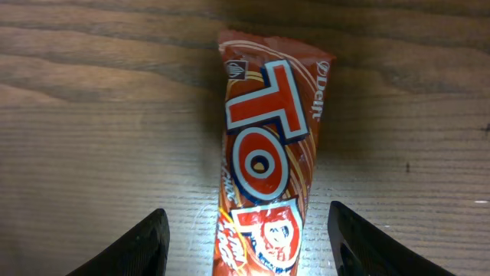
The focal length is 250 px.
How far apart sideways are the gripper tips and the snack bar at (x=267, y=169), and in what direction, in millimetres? Right: 11 mm.
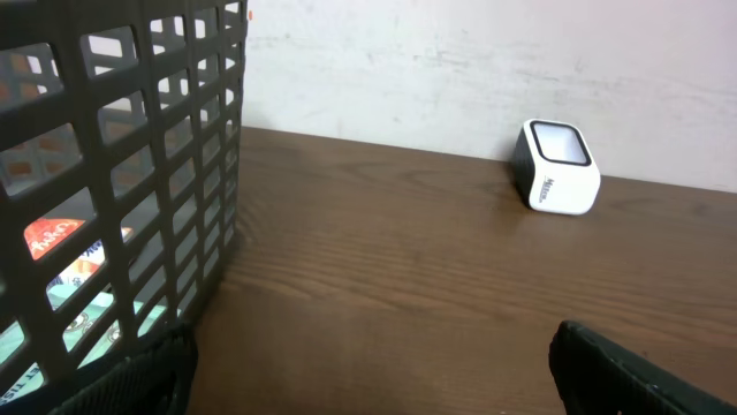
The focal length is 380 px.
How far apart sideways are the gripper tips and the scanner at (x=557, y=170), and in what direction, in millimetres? Right: 233 mm.
